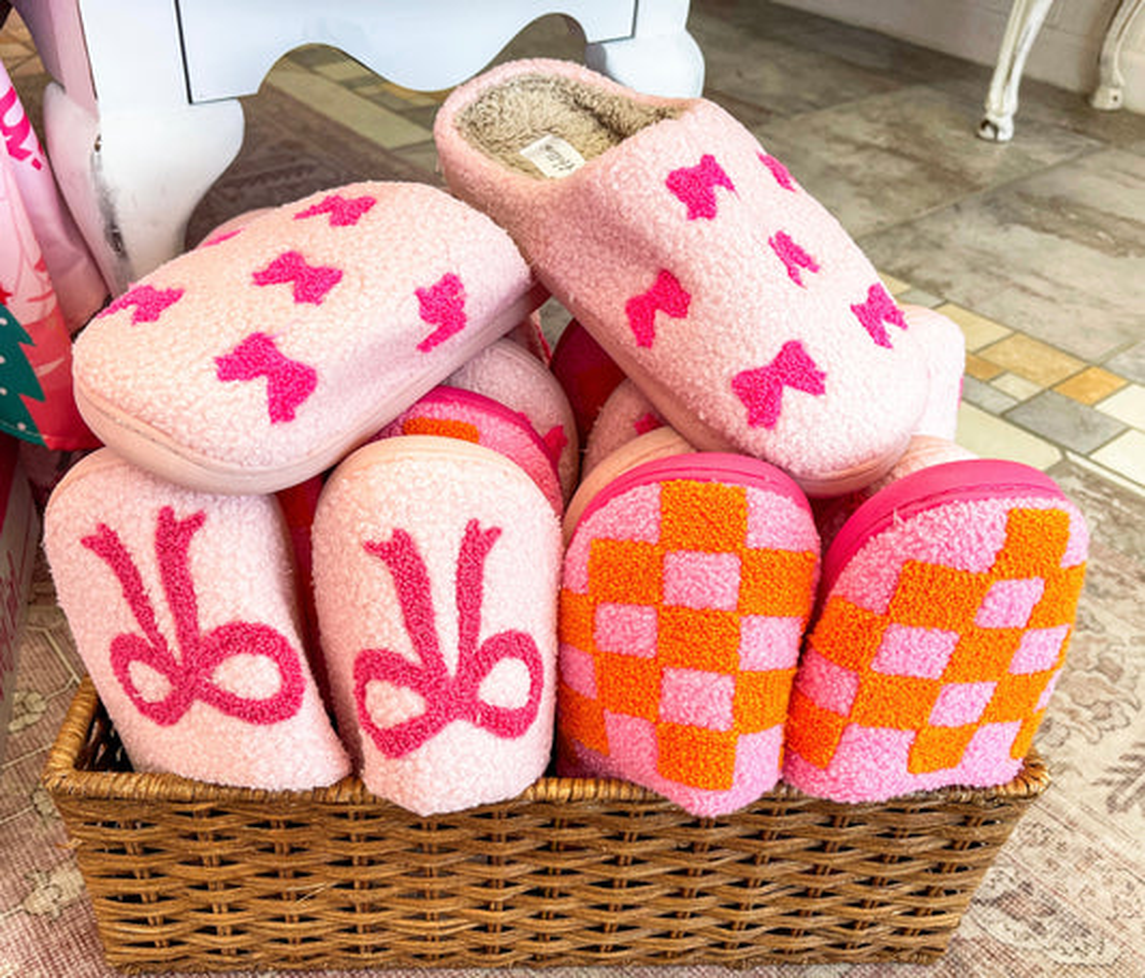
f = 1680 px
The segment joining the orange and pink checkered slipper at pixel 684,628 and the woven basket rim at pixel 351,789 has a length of 15.5 cm.
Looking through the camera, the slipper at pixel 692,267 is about 73.3 cm away.
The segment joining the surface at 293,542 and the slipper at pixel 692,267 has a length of 21.1 cm.
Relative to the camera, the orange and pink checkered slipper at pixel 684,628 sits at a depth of 69.0 cm.
